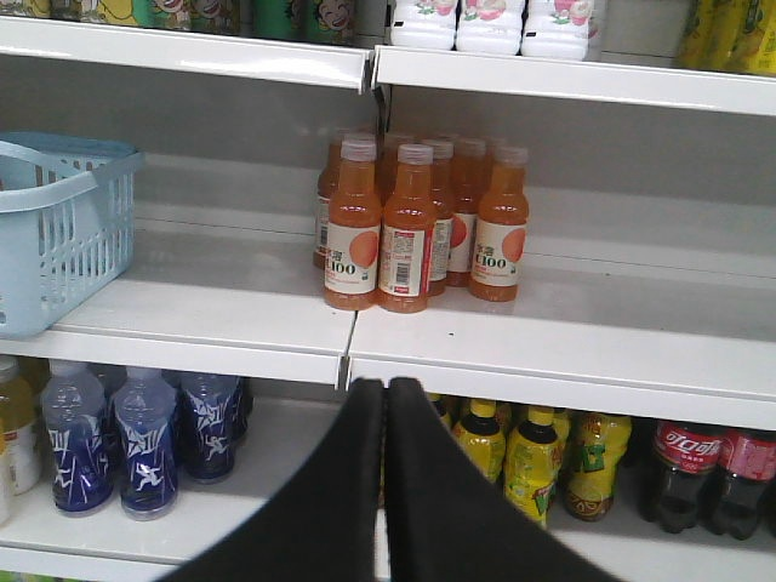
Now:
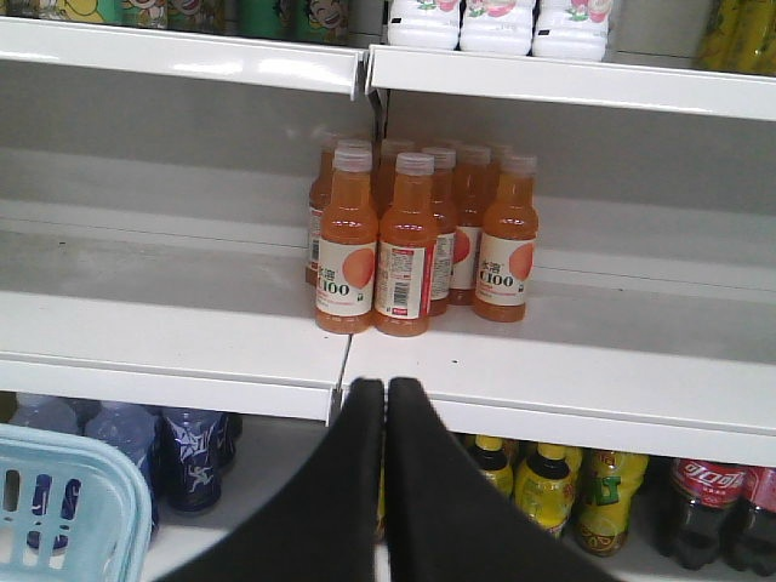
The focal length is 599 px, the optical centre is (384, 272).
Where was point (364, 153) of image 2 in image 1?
[369, 144]
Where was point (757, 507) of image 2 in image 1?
[733, 474]
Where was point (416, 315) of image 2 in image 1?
[416, 293]
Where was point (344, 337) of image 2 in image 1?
[351, 313]
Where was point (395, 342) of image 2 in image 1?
[397, 318]
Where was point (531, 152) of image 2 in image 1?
[524, 145]
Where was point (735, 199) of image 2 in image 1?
[714, 189]
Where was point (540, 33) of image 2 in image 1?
[527, 35]
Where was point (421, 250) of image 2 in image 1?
[421, 233]
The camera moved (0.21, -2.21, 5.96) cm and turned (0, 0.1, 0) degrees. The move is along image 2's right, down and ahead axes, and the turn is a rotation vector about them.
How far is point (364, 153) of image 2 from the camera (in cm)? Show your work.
In image 1: (369, 144)
Lens distortion: small
Corrected for the turn = (369, 144) rotated by (0, -0.1, 0) degrees = (368, 144)
Parallax in y = 144 - 153 = -9 px, too small to triangulate
Depth: about 61.5 cm
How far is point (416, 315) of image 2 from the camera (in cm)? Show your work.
In image 1: (416, 293)
Lens distortion: small
Corrected for the turn = (416, 293) rotated by (0, -0.1, 0) degrees = (415, 293)
Parallax in y = 293 - 315 = -22 px
Pixels from centre = 293 - 272 = 21 px
Depth = (focal length * move down - pixels from centre * move ahead) / parallax = (599 * (-2.21) - 21 * 5.96) / (-22) = (-1323.79 - 125.16) / (-22) = -1448.95 / (-22) = 65.9 cm
